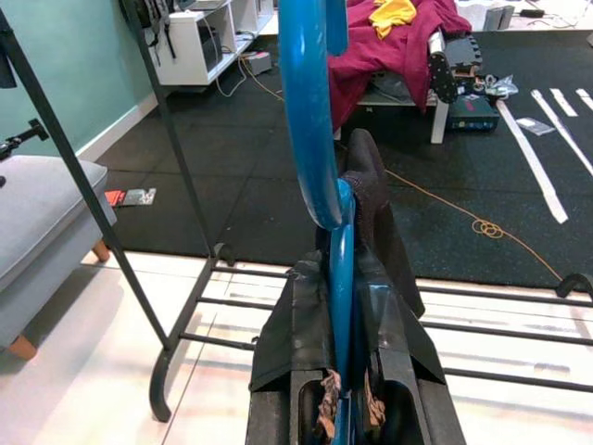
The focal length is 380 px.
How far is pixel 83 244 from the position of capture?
1012mm

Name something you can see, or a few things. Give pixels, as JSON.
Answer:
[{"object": "blue hanger", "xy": [320, 138]}]

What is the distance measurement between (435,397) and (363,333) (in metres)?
0.02

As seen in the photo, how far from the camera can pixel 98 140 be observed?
1656 mm

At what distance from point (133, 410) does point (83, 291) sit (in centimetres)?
43.5

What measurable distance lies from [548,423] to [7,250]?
1191 millimetres

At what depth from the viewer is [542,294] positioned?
99.9cm

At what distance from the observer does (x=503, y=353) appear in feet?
2.88

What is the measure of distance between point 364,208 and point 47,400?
1071 mm

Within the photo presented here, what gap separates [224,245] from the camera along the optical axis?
3.515ft

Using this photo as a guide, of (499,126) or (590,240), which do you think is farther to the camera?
(499,126)

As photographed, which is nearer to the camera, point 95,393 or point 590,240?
point 95,393

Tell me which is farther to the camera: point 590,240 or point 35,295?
point 590,240

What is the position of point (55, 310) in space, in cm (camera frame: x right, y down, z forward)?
(-69.7, 26.5, 106.6)

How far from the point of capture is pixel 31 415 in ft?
2.81

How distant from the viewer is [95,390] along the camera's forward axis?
88.6 cm

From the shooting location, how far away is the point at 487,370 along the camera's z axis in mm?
851

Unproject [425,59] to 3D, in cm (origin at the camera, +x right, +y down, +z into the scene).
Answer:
(42.9, -52.9, 124.7)
